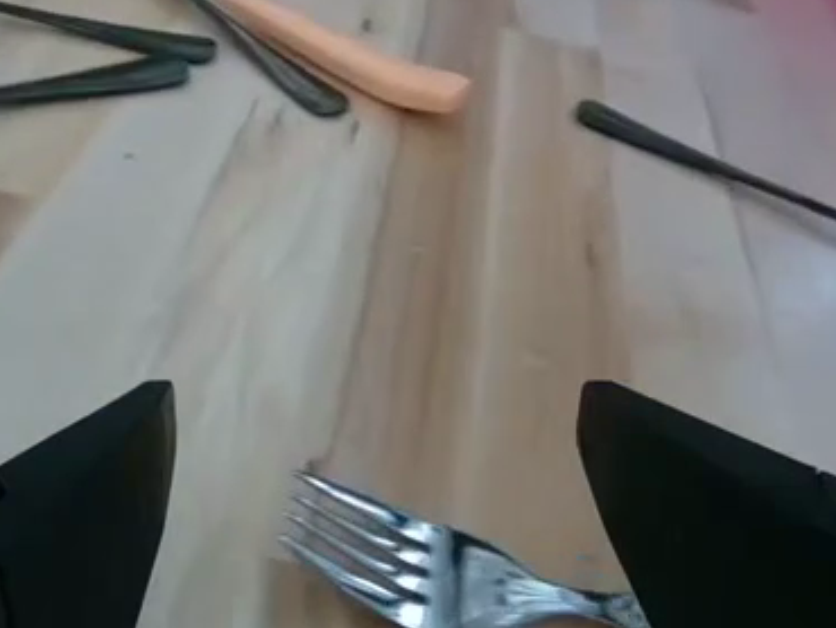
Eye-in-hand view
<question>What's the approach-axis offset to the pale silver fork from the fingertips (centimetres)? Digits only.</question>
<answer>2.7</answer>
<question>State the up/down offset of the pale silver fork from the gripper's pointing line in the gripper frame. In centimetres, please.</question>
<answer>5.2 down</answer>
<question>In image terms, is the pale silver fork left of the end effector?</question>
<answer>No.</answer>
